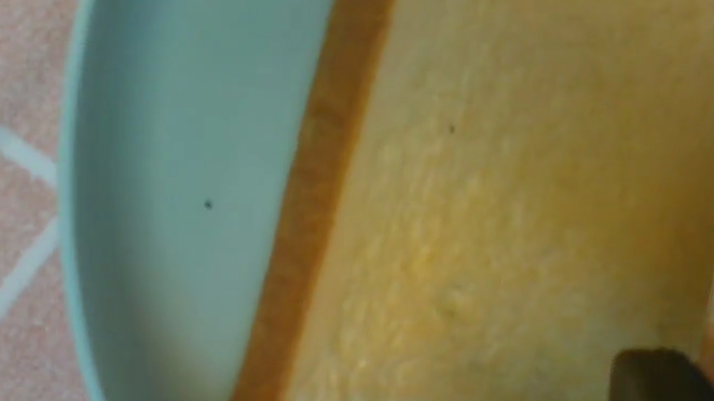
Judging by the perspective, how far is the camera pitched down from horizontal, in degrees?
59 degrees
